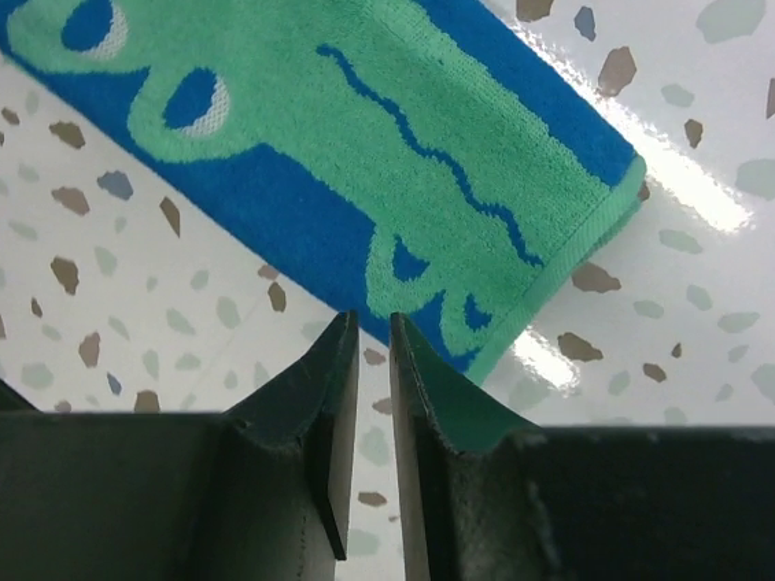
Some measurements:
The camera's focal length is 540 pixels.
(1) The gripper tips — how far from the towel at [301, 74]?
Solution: 0.107m
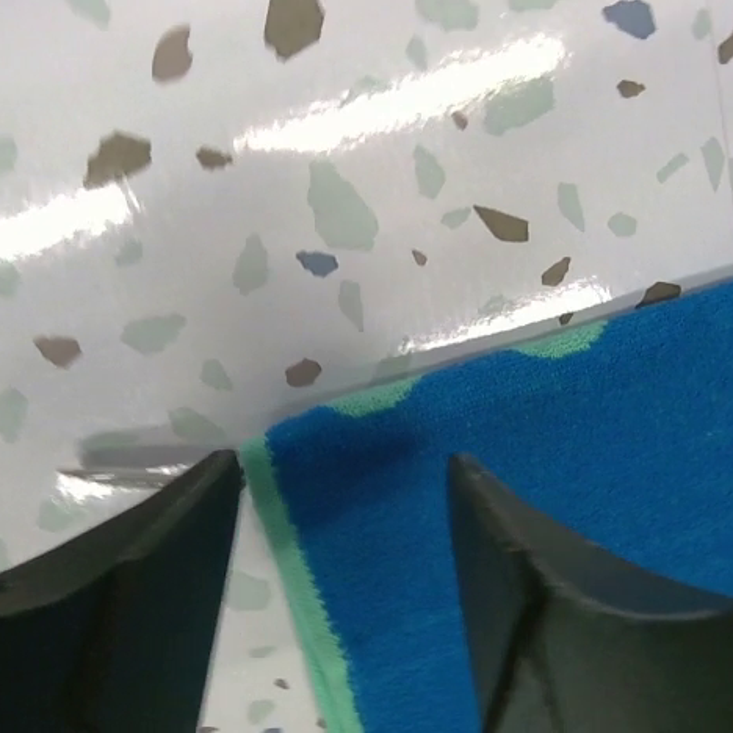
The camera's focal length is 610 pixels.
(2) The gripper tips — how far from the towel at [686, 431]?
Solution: 0.120m
